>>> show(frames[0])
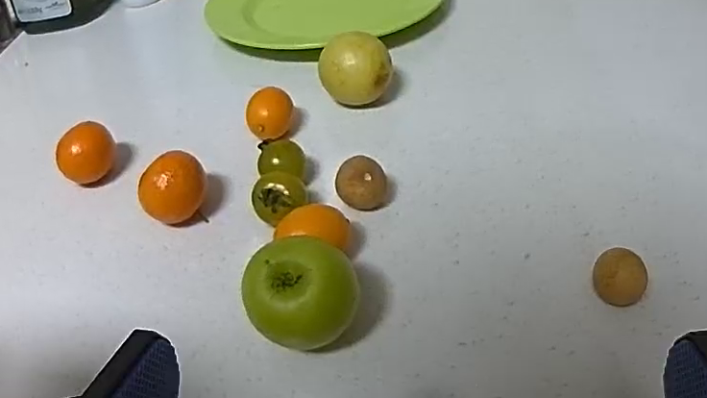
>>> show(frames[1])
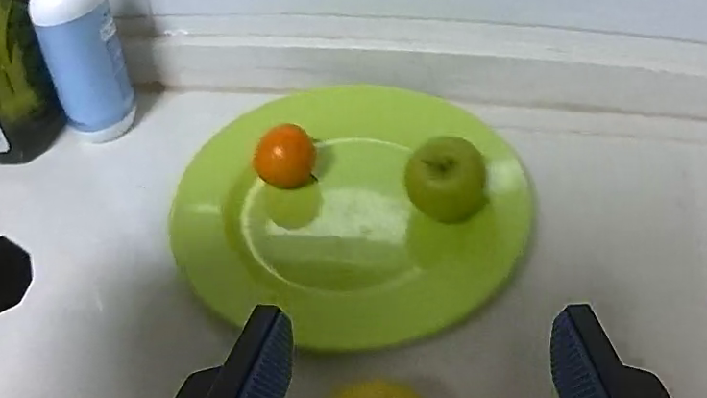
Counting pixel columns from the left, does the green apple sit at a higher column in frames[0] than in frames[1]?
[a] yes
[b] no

b

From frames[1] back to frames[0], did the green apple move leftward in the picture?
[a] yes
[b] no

a

